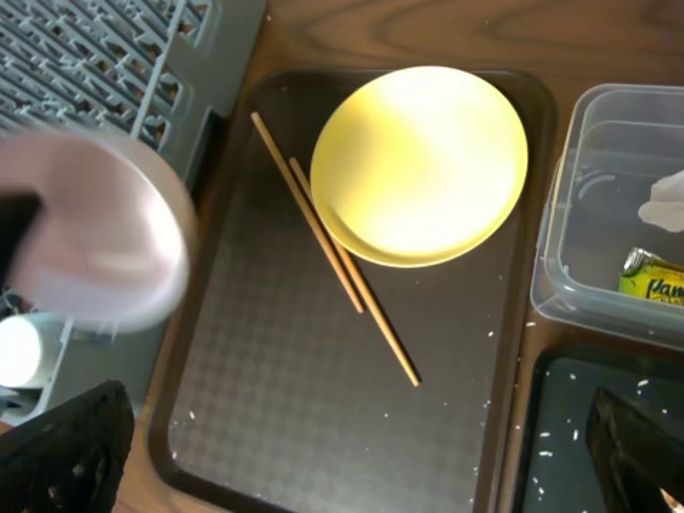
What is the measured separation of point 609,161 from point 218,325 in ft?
1.169

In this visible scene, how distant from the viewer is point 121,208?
281mm

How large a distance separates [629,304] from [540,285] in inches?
3.80

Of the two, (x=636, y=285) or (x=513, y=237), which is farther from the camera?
(x=513, y=237)

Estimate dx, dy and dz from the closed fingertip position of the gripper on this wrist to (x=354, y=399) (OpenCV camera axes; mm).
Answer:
(8, 82, 281)

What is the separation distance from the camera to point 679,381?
11.99 inches

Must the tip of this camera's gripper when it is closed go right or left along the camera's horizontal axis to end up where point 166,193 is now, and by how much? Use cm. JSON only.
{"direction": "left", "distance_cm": 10.5}

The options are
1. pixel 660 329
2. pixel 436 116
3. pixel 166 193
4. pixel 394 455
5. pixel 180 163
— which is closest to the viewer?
pixel 166 193

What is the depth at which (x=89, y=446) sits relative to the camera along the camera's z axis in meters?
0.087

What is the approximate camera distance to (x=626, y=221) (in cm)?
33.8

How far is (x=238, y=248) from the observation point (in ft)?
1.472

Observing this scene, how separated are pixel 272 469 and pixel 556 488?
0.217m

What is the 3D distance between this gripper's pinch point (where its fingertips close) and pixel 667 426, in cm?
5.5

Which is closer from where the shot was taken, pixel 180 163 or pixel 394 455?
pixel 394 455

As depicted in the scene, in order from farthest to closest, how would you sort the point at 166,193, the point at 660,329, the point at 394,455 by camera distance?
the point at 394,455 > the point at 660,329 > the point at 166,193

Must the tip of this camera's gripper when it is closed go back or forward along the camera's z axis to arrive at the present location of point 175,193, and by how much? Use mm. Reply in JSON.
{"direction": "forward", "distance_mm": 183}

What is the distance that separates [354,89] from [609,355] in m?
0.321

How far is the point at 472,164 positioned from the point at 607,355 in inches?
7.18

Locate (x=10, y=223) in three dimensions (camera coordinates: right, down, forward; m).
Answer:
(-0.183, -0.019, 0.258)

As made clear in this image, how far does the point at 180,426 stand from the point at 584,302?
1.151 feet

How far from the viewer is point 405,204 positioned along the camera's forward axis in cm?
40.4

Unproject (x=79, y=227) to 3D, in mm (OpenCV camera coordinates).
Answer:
(-162, -18, 287)

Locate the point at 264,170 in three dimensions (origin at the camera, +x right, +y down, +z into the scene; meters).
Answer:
(-0.077, -0.086, 0.462)

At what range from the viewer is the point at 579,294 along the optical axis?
0.831ft

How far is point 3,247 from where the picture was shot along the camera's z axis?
0.255 metres

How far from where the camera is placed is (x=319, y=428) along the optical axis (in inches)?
14.92

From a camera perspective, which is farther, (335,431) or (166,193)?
(335,431)
